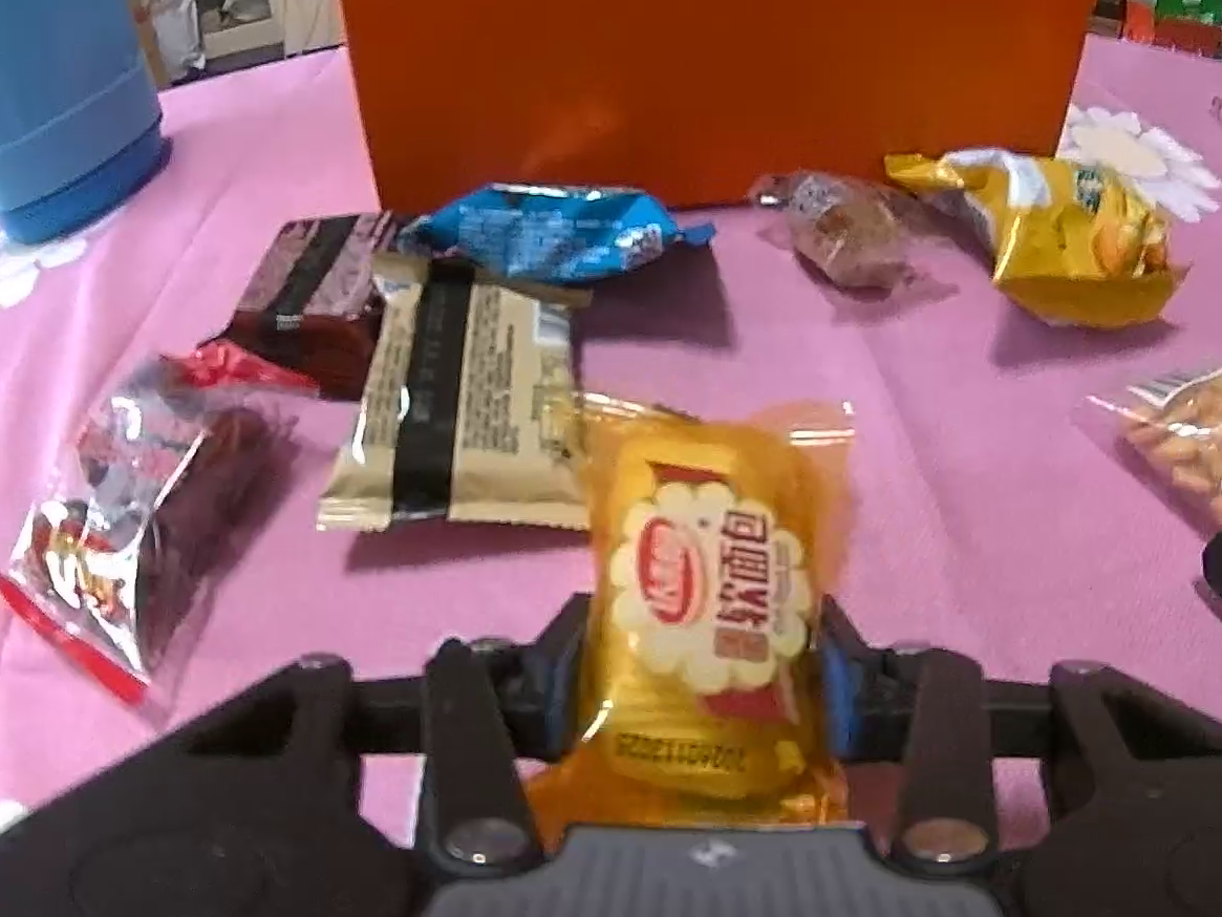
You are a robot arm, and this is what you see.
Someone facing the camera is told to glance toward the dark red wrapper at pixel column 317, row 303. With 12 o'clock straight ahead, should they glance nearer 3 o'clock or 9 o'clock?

3 o'clock

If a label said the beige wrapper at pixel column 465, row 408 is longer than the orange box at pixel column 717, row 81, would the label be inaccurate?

yes

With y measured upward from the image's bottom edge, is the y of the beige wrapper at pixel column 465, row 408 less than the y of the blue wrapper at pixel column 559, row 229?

yes

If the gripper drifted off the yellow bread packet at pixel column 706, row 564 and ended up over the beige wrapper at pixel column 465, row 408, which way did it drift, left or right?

left

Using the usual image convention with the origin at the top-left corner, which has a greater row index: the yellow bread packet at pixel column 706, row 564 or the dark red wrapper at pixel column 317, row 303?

the yellow bread packet

